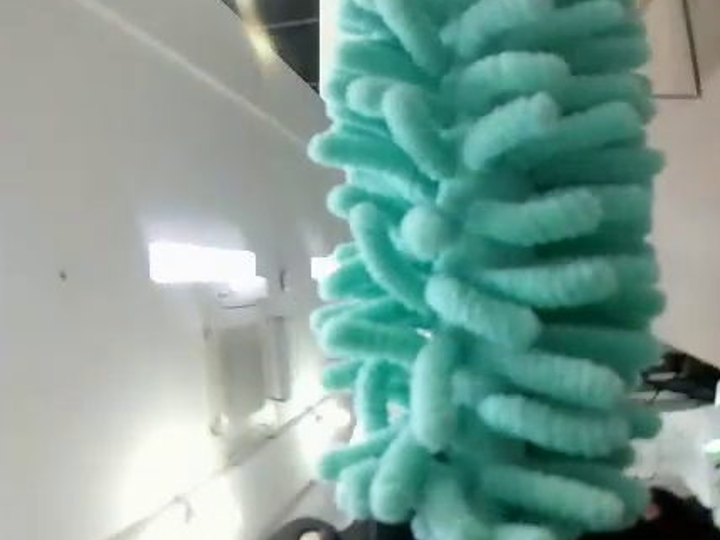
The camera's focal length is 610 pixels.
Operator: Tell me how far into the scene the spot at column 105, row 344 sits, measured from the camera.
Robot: about 2.14 metres
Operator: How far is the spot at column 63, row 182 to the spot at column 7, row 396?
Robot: about 0.76 metres
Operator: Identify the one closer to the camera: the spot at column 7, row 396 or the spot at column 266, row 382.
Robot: the spot at column 7, row 396
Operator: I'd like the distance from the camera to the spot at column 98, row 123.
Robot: about 2.16 metres
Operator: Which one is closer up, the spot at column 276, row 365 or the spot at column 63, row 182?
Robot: the spot at column 63, row 182
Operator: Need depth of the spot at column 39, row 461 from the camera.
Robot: about 1.72 metres
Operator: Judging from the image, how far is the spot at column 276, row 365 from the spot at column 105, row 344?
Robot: about 1.59 metres
